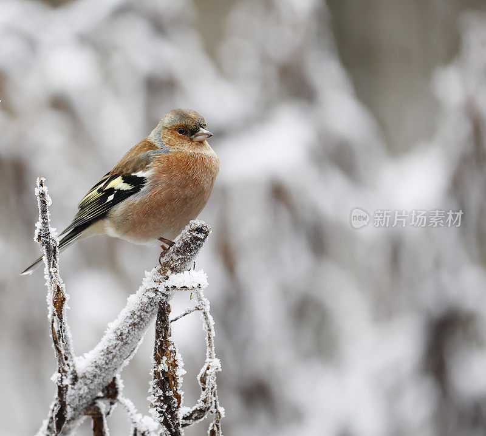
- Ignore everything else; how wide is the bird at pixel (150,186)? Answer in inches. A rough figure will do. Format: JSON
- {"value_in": 2}
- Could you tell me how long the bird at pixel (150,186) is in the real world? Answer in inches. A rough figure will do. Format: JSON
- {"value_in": 5}
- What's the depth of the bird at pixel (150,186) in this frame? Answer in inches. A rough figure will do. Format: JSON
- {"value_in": 17}
